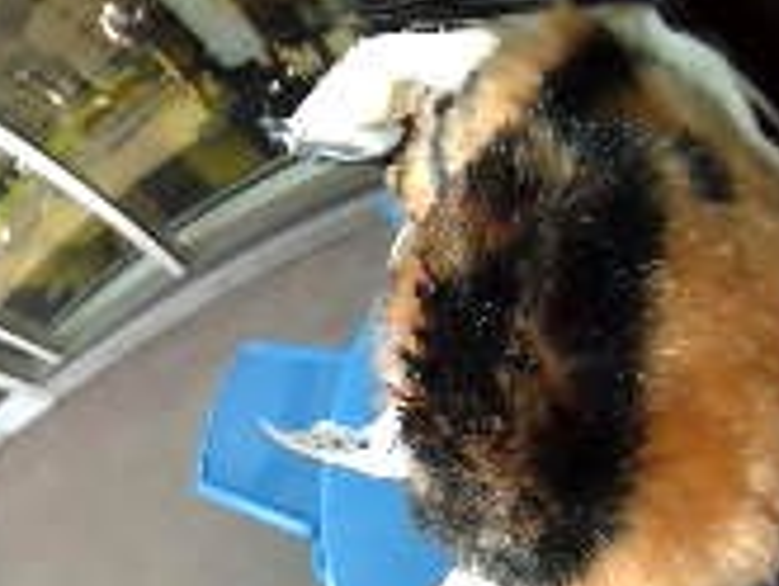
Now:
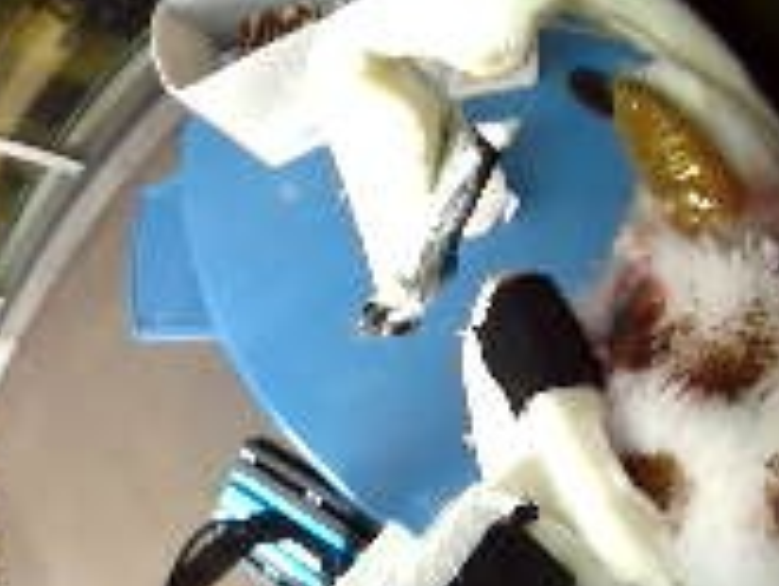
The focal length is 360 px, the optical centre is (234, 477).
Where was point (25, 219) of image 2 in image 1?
[108, 294]
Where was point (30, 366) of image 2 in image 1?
[60, 429]
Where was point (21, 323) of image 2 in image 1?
[66, 386]
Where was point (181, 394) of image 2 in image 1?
[207, 530]
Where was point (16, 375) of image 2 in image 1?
[42, 430]
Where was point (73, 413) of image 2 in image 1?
[88, 496]
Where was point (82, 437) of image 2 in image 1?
[90, 523]
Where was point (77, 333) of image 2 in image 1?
[120, 422]
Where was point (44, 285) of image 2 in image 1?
[104, 362]
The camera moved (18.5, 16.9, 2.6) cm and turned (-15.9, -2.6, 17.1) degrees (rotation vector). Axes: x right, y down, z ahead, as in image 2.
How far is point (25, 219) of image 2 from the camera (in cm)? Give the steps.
In image 1: (108, 294)
Lens distortion: too large to triangulate
Depth ≈ 156.7 cm
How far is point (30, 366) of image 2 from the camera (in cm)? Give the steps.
In image 1: (60, 429)
Lens distortion: too large to triangulate
Depth ≈ 235.2 cm
